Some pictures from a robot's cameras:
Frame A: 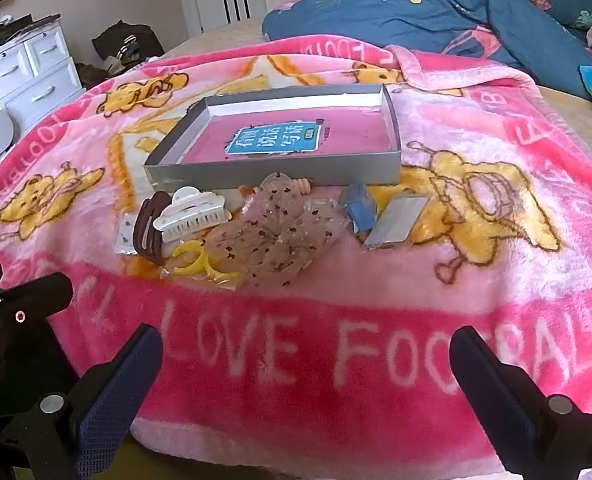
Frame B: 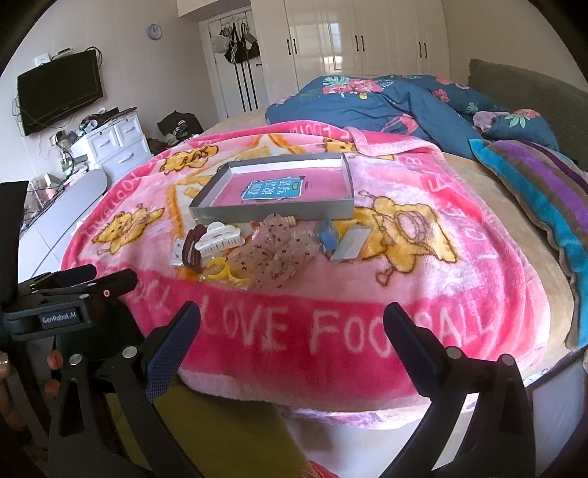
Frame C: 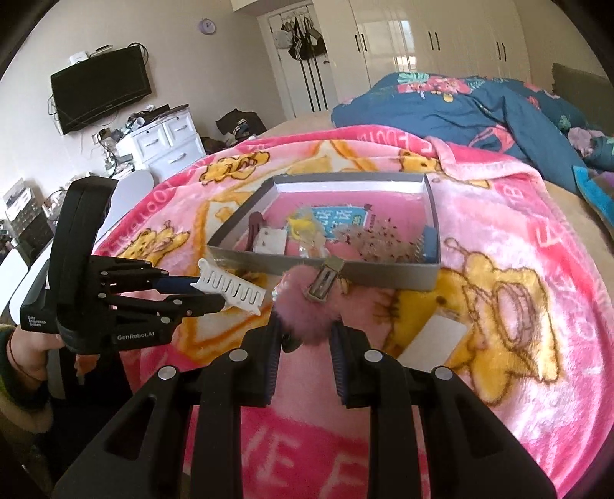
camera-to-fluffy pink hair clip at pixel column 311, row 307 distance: 4.6 inches.
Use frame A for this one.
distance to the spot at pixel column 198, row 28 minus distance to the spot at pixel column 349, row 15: 96.0 inches.
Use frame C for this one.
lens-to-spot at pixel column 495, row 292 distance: 7.5 inches.
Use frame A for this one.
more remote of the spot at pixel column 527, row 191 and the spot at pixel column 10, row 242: The spot at pixel column 10, row 242.
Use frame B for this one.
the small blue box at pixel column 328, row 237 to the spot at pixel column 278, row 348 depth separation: 2.9 inches.
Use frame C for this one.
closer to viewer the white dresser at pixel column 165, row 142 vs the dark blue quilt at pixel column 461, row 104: The dark blue quilt.
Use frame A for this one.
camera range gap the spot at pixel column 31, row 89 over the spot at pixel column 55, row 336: 35.1 inches.
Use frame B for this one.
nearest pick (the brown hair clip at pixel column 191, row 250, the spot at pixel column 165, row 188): The brown hair clip at pixel column 191, row 250.
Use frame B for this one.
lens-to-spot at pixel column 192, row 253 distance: 12.7 inches.
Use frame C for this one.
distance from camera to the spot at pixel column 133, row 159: 43.9 inches.
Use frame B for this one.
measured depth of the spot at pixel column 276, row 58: 80.6 inches.
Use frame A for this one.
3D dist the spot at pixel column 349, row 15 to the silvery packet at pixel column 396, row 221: 23.4 inches.
